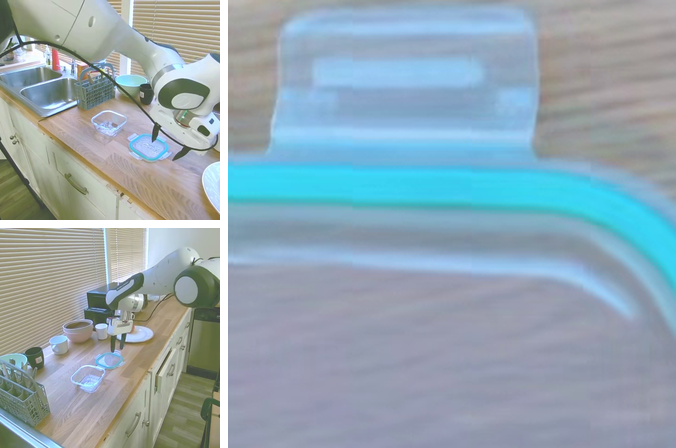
Please compute the straight-line distance between the lid at (407,400) and the spot at (656,151). (Unit: cm)

6.1 cm

For this image, determine the depth of the spot at (336,264). (Unit: cm)

20.2 cm

What depth does the camera see the lid at (407,400) at in cm?

19.7 cm

Estimate the distance between the camera and the spot at (656,151). (Unit: cm)

18.8 cm

Report the point-to-point distance between the spot at (442,162) and the spot at (578,409). (Unit: cm)

4.9 cm

Could you work out the distance between the spot at (336,264) and the spot at (381,261) in cm?

0.9 cm

